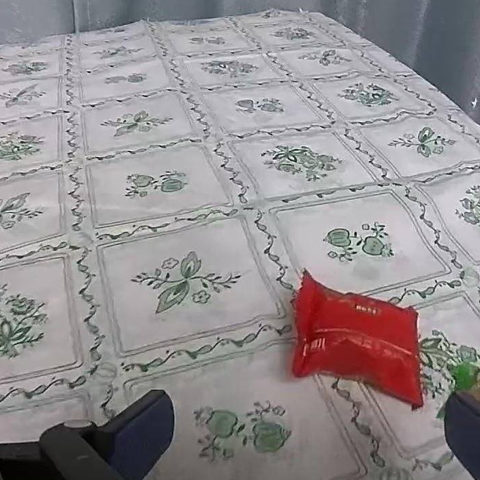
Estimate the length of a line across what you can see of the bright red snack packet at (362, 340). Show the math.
Actual size ≈ 5.7 cm
Edges: (294, 323), (419, 356)
Apparent size = √((419 − 294)² + (356 − 323)²) = 129 px
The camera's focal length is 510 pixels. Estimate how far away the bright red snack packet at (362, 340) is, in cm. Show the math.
Distance from the camera = focal length × actual size ÷ apparent size = 510 × 5.7 ÷ 129 = 22.5 cm
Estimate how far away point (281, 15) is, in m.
0.609
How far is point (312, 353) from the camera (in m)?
0.210
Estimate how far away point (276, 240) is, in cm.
28.8
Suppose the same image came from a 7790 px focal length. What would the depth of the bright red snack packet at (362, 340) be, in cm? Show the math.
Distance from the camera = focal length × actual size ÷ apparent size = 7790 × 5.7 ÷ 129 = 344.2 cm
